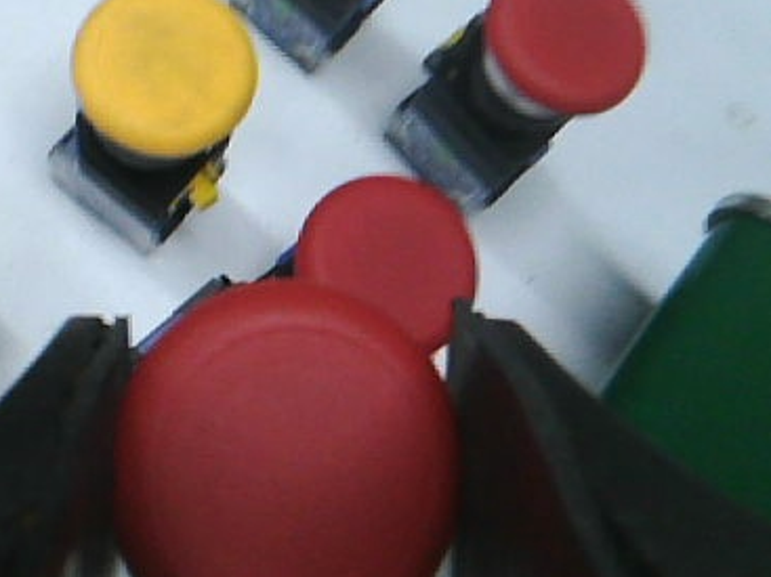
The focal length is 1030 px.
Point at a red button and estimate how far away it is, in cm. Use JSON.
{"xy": [288, 447], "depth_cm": 10.9}
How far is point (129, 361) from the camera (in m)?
0.119
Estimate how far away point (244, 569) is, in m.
0.104
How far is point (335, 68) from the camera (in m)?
0.305
